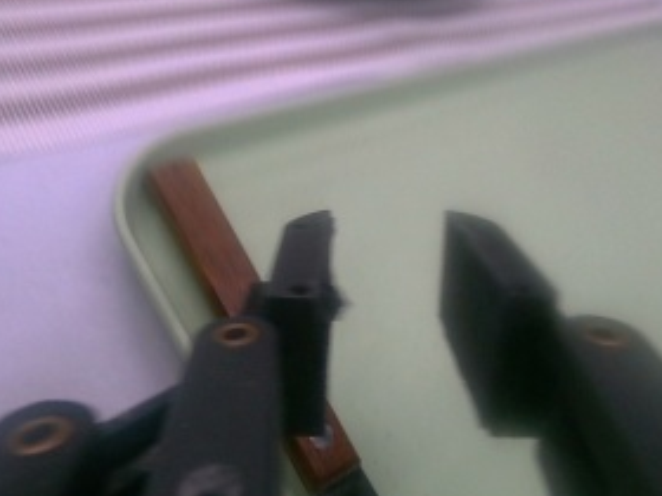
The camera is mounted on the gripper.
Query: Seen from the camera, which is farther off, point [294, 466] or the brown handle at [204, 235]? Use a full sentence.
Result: Seen from the camera, of point [294, 466] and the brown handle at [204, 235] the further one is the brown handle at [204, 235].
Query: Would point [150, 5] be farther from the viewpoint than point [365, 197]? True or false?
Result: True
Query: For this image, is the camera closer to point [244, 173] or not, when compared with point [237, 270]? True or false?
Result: False
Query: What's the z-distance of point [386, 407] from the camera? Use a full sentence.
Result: Point [386, 407] appears at a camera distance of 132 millimeters.
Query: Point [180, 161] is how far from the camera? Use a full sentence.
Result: Relative to the camera, point [180, 161] sits at a depth of 149 millimeters.
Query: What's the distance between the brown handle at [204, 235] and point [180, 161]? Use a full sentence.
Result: The actual distance between the brown handle at [204, 235] and point [180, 161] is close to 27 millimeters.
